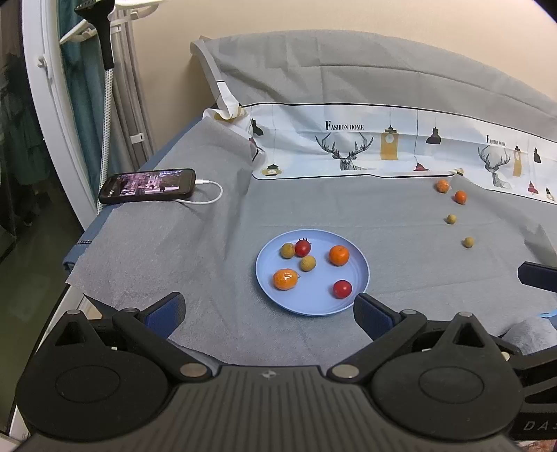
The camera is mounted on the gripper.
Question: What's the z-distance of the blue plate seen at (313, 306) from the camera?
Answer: about 40.6 centimetres

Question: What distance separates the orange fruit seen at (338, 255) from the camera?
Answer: about 46.2 centimetres

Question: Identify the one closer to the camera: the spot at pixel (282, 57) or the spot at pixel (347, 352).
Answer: the spot at pixel (347, 352)

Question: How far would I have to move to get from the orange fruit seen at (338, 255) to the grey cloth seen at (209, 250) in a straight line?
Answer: about 22.9 centimetres

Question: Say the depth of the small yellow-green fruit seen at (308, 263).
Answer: about 45.6 centimetres

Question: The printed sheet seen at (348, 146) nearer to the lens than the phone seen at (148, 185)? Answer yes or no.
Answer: no

